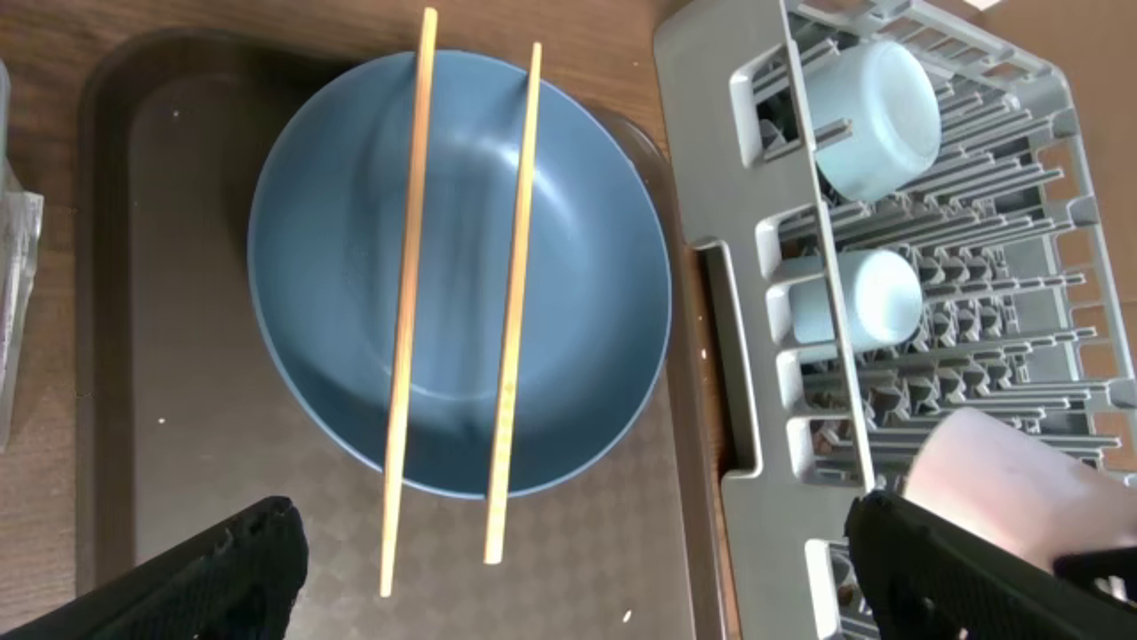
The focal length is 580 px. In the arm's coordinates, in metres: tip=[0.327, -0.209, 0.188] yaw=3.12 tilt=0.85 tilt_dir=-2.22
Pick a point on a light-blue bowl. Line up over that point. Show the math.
Light-blue bowl: pixel (325, 230)
Going straight down, the gripper lands at: (323, 466)
Offset right in the image ≈ -0.009 m
Offset up in the image ≈ 0.104 m
Image right, in the arm's axes = (cos(yaw), sin(yaw)) = (cos(3.12), sin(3.12)) = (-1.000, 0.022)
Image up, in the arm's axes = (-sin(yaw), cos(yaw)) = (-0.022, -1.000)
Move = offset right × image right + offset up × image up = -0.009 × (-1.000, 0.022) + 0.104 × (-0.022, -1.000) = (0.007, -0.104) m
Goal = tip + move = (0.327, -0.209) + (0.007, -0.104) = (0.334, -0.313) m
Distance to move = √(0.007² + (-0.104)²) = 0.104 m
Lined up before moving (within 0.02 m)? 0.104 ≥ 0.02, so no
